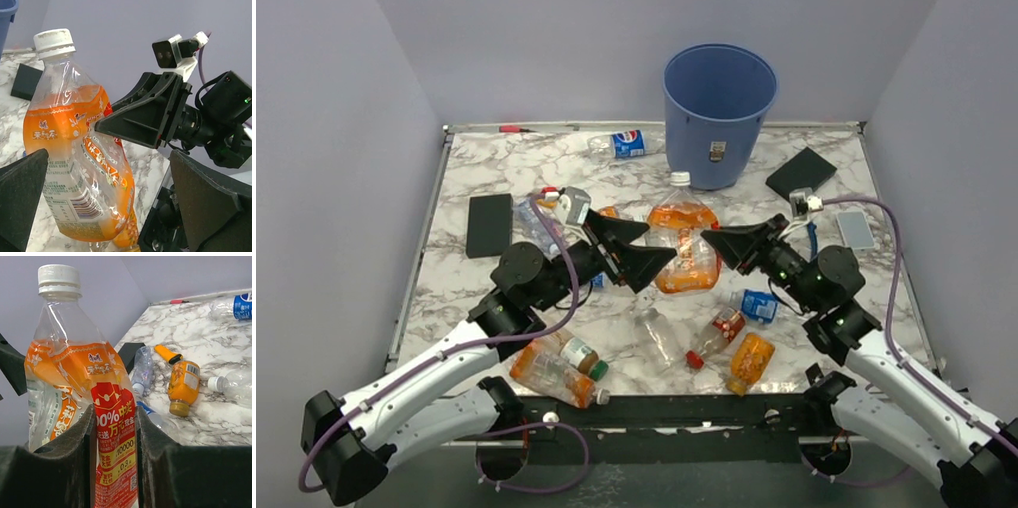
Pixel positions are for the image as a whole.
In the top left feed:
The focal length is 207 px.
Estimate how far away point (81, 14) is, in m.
0.75
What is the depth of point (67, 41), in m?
0.17
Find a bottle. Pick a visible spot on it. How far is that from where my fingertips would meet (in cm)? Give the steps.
Where the fingertips would meet: at (108, 154), depth ≈ 14.9 cm
Bottle: at (80, 158), depth ≈ 17.3 cm
Forward = object depth − fingertip depth = 17.3 − 14.9 = 2.4 cm
Right of the fingertips ≈ -2.5 cm
Down from the fingertips ≈ 0.6 cm
Total distance = √(forward² + right² + down²) = √(2.4² + (-2.5)² + 0.6²) = 3.5 cm
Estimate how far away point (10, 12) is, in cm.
37.4
